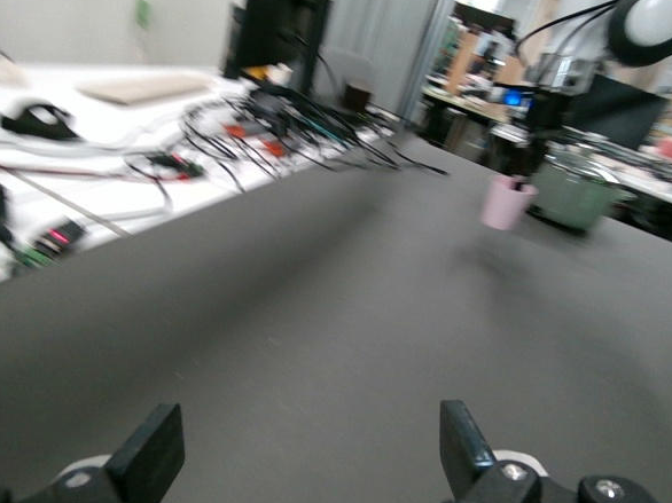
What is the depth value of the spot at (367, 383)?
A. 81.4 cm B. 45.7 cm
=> B
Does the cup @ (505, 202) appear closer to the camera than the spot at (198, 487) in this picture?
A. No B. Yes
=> A
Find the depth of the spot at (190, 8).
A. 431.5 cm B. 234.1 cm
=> B
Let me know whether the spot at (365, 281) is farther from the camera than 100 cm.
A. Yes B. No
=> B
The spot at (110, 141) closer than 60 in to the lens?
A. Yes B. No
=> A
